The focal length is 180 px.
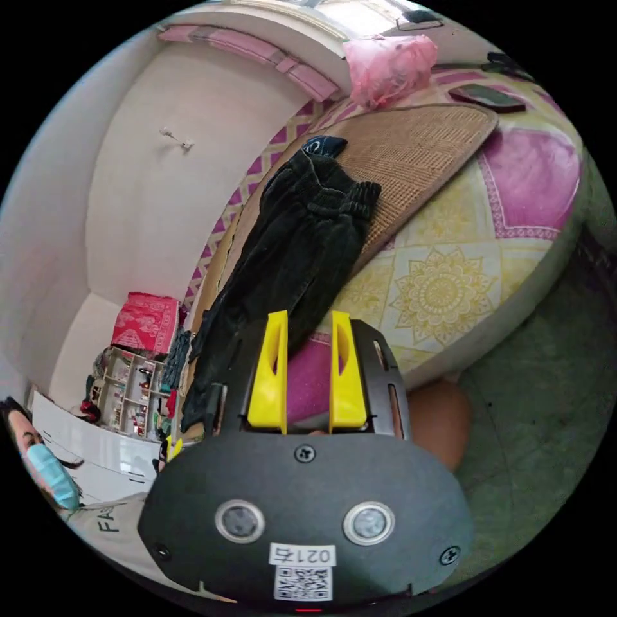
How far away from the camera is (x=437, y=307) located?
16.6 centimetres

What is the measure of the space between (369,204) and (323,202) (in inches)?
5.23

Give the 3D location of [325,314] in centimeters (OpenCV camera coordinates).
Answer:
(2.4, -0.1, 28.4)

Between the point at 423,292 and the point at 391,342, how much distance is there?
6.8 centimetres

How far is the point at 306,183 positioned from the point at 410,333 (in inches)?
17.67

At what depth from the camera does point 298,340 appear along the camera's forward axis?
306mm

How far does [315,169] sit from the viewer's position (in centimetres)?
41.9

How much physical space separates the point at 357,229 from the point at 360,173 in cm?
20.2

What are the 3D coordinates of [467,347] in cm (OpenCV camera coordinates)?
(16.9, 3.4, 15.1)

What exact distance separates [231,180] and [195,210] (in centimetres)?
69.7

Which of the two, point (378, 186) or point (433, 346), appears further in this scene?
point (378, 186)

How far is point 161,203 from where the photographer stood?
1830 mm

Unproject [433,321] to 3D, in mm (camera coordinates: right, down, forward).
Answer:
(129, 7, 166)

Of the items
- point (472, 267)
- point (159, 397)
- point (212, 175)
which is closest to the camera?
point (472, 267)

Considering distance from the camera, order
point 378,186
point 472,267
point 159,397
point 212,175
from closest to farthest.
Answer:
1. point 472,267
2. point 378,186
3. point 212,175
4. point 159,397

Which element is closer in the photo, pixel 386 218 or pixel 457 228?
pixel 457 228

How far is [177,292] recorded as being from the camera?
10.158ft

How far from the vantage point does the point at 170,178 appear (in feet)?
5.331

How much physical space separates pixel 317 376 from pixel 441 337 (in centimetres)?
17.7

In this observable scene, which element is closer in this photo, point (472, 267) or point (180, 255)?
point (472, 267)

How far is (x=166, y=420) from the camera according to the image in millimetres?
2248

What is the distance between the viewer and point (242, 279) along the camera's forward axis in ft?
1.553

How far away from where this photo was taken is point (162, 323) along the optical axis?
112.00 inches
